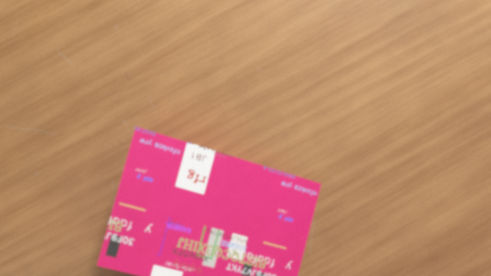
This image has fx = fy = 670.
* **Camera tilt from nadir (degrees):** 9
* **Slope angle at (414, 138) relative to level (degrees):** 0
